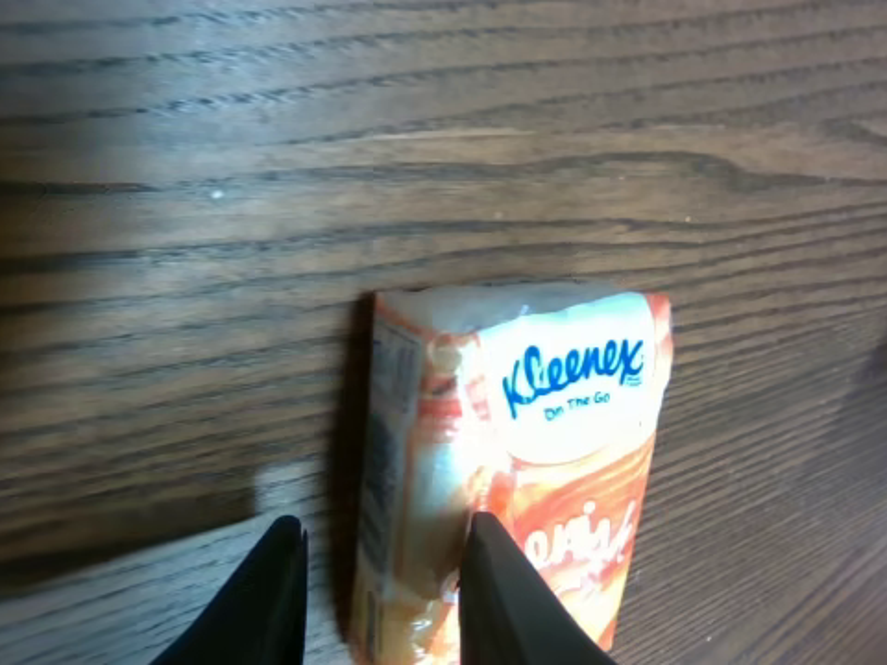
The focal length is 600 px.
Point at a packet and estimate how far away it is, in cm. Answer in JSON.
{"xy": [518, 379], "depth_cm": 9.0}
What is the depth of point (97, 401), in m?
0.09
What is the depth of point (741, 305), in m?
0.16
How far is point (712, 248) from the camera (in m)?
0.15
